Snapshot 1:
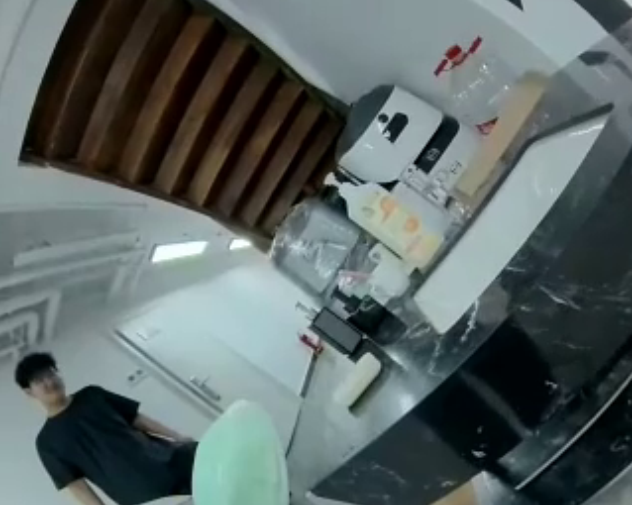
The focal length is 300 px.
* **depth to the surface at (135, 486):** 80 cm.
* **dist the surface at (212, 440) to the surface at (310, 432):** 280 cm.
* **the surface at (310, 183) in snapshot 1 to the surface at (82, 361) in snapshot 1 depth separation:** 109 cm.
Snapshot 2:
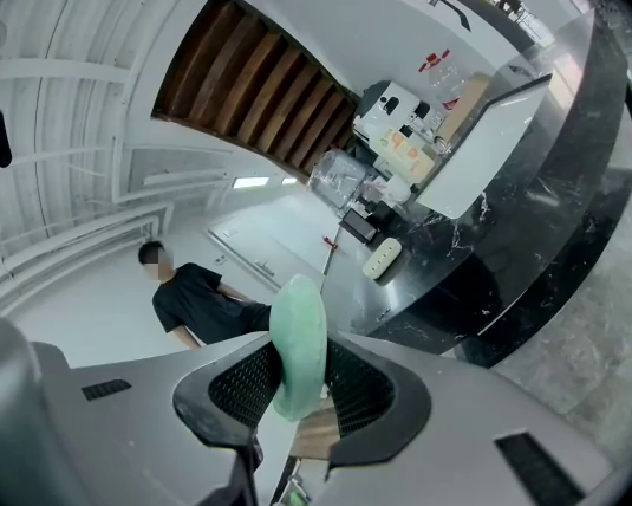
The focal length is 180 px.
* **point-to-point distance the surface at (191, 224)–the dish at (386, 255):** 257 cm.
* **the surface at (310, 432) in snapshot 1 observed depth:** 240 cm.
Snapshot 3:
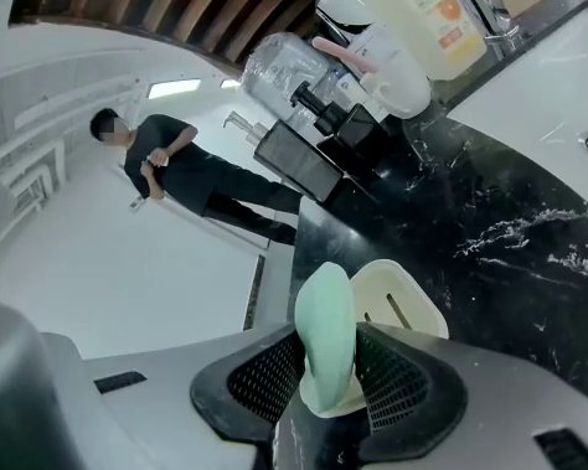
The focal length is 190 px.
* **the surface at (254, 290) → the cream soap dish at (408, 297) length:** 195 cm.
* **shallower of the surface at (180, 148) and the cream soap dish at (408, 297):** The cream soap dish at (408, 297).
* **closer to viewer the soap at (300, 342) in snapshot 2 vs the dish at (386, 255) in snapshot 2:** The soap.
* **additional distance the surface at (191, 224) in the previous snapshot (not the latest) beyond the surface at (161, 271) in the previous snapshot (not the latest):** 120 cm.
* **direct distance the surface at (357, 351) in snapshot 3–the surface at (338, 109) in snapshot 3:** 26 cm.
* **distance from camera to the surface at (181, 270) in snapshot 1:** 363 cm.
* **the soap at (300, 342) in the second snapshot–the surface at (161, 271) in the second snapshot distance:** 128 cm.
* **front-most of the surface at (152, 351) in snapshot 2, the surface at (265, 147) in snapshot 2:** The surface at (152, 351) in snapshot 2.
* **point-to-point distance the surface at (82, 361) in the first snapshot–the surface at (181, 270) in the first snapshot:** 202 cm.
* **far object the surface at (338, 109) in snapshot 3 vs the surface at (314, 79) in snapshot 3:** The surface at (314, 79) in snapshot 3.
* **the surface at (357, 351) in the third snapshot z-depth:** 9 cm.
